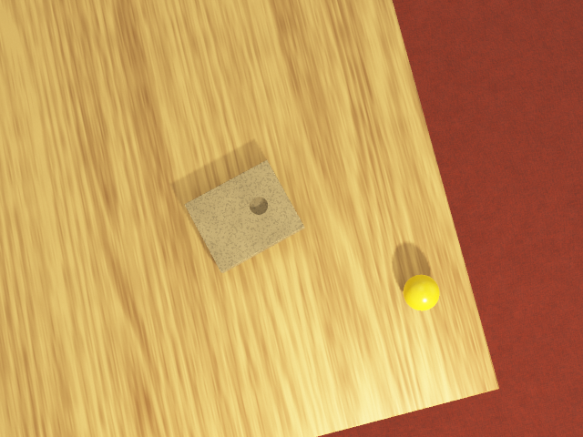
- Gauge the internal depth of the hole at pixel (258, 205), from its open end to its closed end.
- 7 mm
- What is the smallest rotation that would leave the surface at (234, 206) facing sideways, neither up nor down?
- 90°
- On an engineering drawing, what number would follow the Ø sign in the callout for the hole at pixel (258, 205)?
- 22 mm
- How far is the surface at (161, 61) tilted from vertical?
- 90°
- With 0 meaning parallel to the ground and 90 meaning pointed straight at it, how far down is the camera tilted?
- 82°
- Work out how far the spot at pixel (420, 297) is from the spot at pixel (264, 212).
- 212 mm
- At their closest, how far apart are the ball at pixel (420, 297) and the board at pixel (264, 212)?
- 139 mm
